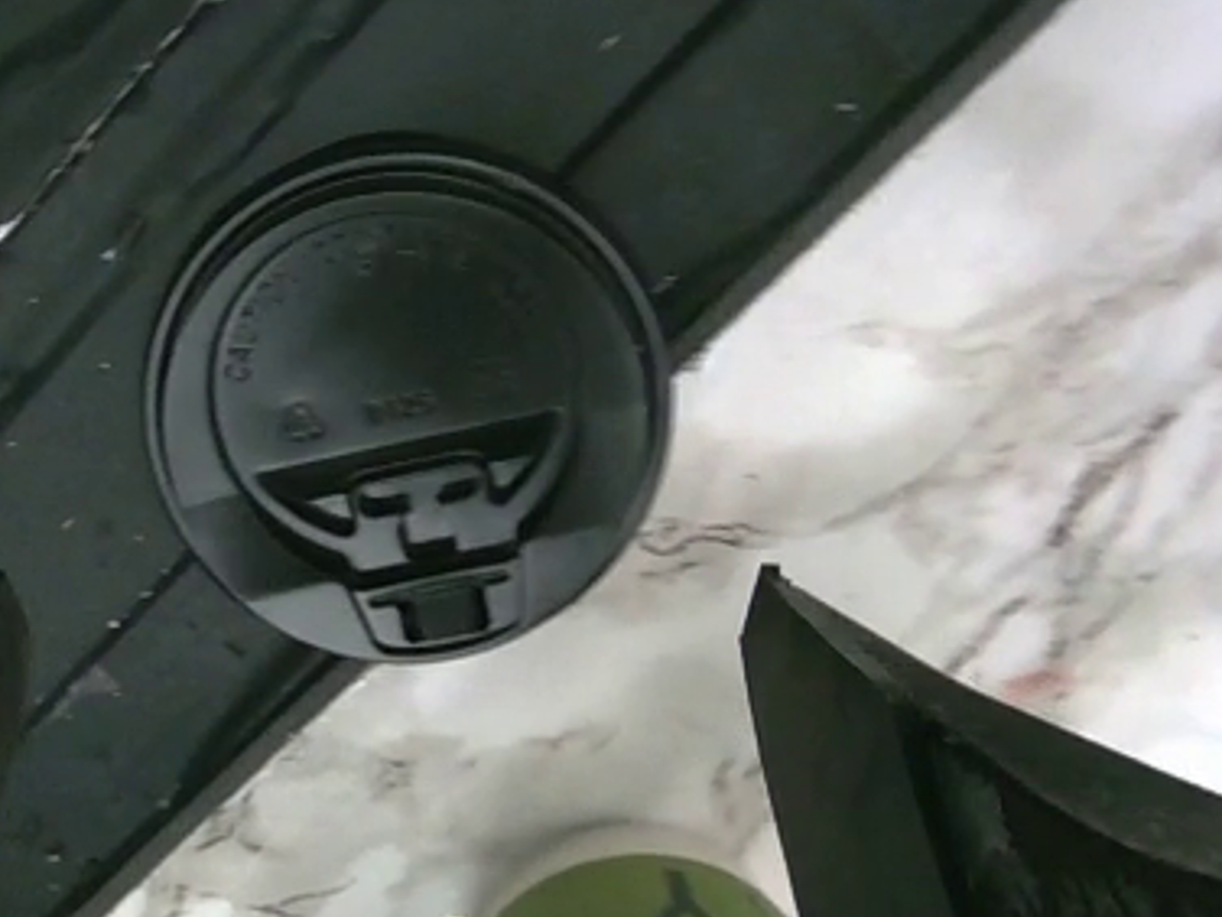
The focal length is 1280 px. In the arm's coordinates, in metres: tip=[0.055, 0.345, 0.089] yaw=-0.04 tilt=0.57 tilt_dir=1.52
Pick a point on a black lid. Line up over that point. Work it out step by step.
Black lid: pixel (411, 365)
Going straight down, the gripper lands at: (391, 460)
Offset right in the picture ≈ 0.003 m
Offset up in the picture ≈ 0.015 m
Picture right, in the arm's axes = (cos(yaw), sin(yaw)) = (cos(-0.04), sin(-0.04)) = (0.999, -0.040)
Picture up, in the arm's axes = (-sin(yaw), cos(yaw)) = (0.040, 0.999)
Move = offset right · picture right + offset up · picture up = 0.003 · (0.999, -0.040) + 0.015 · (0.040, 0.999) = (0.004, 0.015) m
Goal = tip + move = (0.055, 0.345) + (0.004, 0.015) = (0.059, 0.360) m
Distance to move = √(0.004² + 0.015²) = 0.016 m
Lined up already (within 0.02 m)? 0.016 < 0.02, so yes
